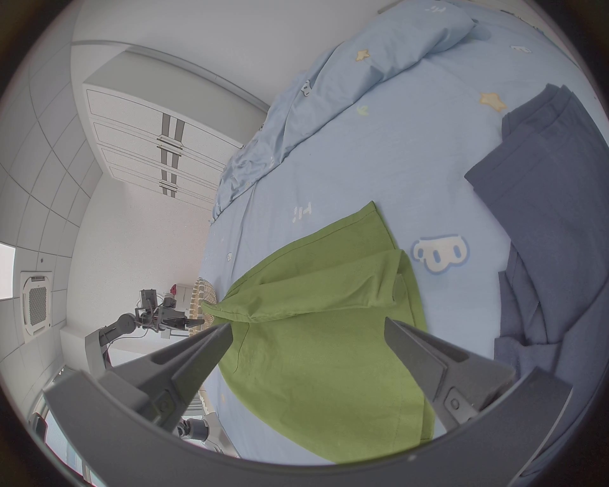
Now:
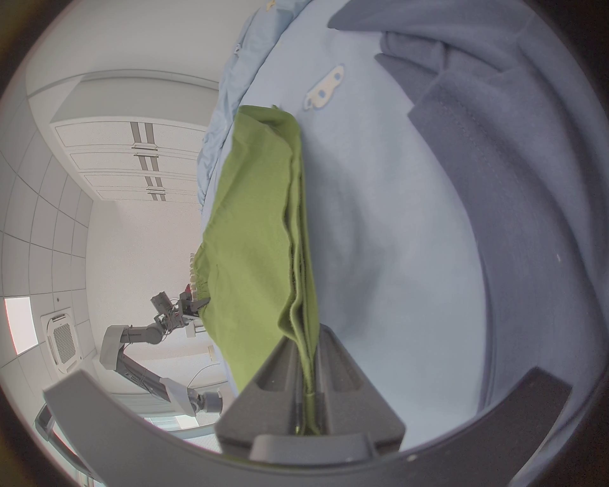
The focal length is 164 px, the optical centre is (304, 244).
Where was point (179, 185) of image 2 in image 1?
[193, 188]
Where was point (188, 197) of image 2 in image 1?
[198, 201]
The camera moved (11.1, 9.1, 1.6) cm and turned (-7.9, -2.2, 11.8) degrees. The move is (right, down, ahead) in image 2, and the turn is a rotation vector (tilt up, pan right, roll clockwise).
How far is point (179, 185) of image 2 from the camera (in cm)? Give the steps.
Match in image 1: (193, 188)
Lens distortion: too large to triangulate
Estimated depth ≈ 160.6 cm
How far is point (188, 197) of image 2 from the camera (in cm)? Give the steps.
Match in image 1: (198, 201)
Lens distortion: too large to triangulate
Estimated depth ≈ 194.5 cm
